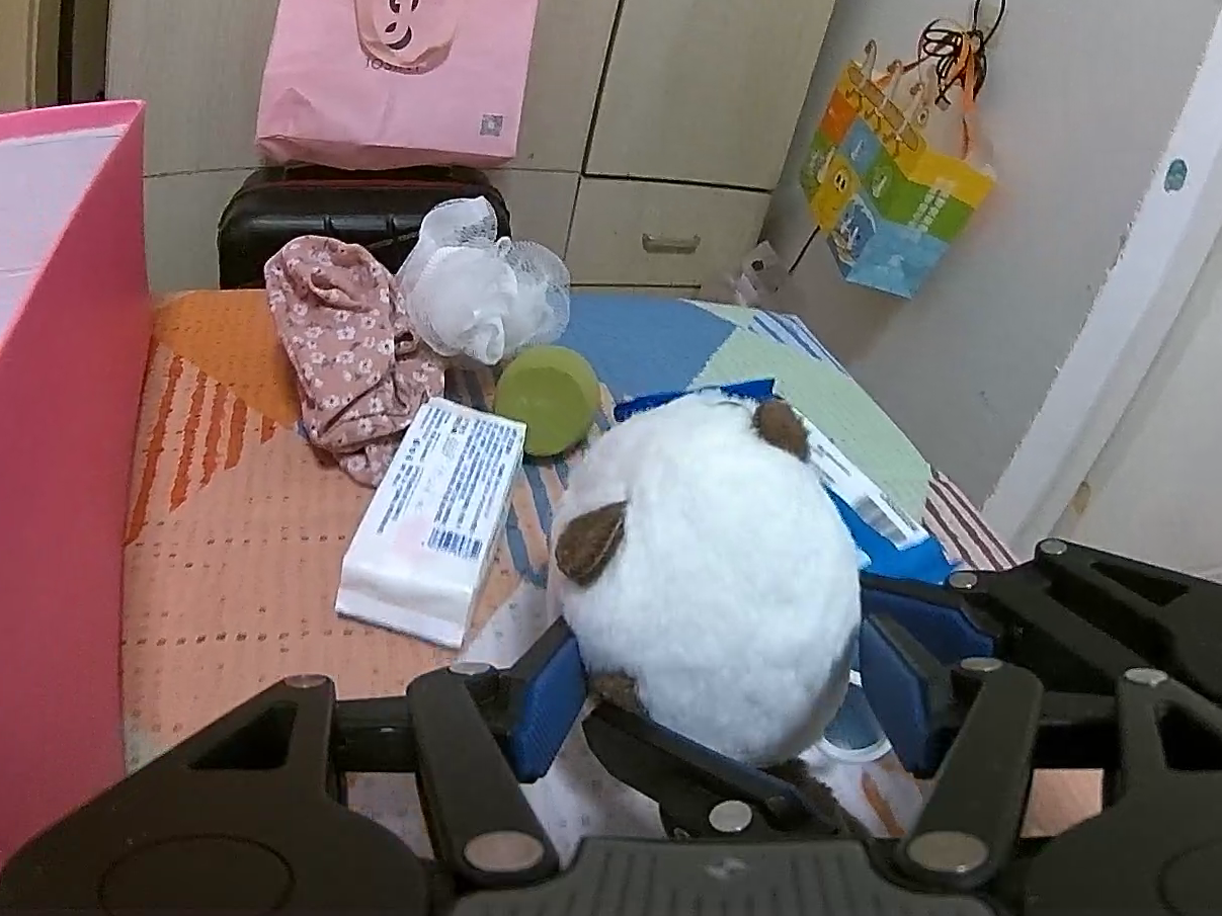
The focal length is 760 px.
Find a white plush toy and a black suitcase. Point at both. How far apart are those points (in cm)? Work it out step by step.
White plush toy: pixel (713, 582), depth ≈ 14.3 cm
Black suitcase: pixel (308, 213), depth ≈ 70.9 cm
Gap across the image ≈ 53.6 cm
Depth gap = 70.9 − 14.3 = 56.6 cm
Total distance = √(gap across the image² + depth gap²) = √(53.6² + 56.6²) = 78.0 cm
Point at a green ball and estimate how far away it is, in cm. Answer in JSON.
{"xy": [561, 400], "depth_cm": 27.7}
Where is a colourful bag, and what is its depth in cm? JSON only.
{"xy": [900, 207], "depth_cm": 80.3}
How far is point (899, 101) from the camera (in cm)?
82.1
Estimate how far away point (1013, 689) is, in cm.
10.0
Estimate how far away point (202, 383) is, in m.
0.259
